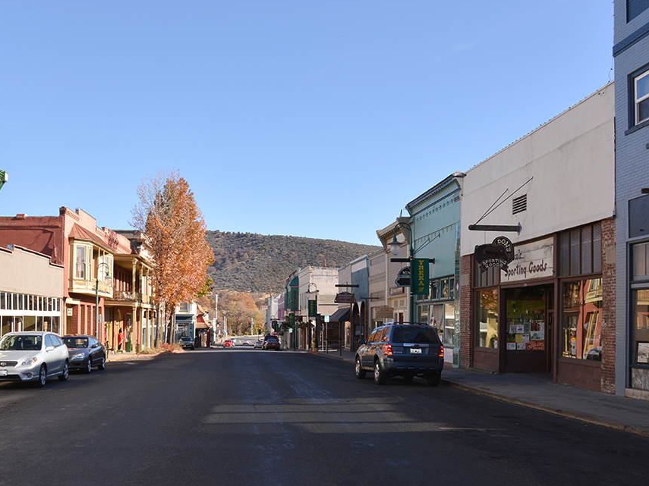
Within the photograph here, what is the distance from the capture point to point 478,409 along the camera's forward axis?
15.2 m

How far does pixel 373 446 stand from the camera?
992 centimetres

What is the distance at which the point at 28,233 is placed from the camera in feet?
127

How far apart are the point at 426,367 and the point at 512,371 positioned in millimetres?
5996

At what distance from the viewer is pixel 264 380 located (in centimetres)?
2184

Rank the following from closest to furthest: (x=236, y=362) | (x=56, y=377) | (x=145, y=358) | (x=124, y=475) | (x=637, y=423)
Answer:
(x=124, y=475) < (x=637, y=423) < (x=56, y=377) < (x=236, y=362) < (x=145, y=358)

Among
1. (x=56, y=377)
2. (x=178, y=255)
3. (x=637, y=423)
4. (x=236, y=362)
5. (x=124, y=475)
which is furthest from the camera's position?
(x=178, y=255)

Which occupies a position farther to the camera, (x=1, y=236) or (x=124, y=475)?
(x=1, y=236)

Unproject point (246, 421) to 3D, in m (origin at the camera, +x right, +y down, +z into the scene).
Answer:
(-1.31, 2.99, 12.16)

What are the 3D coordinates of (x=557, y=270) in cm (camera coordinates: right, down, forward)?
(663, 78, 2161)

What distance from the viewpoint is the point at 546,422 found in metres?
13.2

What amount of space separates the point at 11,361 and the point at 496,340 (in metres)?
15.8

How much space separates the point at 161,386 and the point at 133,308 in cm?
4304

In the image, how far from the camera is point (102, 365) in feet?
95.8

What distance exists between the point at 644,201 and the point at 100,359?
20.7 m

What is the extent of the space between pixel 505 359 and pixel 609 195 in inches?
331

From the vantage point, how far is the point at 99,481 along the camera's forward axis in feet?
24.3

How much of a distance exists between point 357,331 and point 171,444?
46583 millimetres

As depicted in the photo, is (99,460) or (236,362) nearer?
(99,460)

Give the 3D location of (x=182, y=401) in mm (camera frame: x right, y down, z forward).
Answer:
(-2984, 3336, 15202)

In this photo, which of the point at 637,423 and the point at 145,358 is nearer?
the point at 637,423

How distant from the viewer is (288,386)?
64.5ft

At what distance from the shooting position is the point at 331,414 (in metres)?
13.5
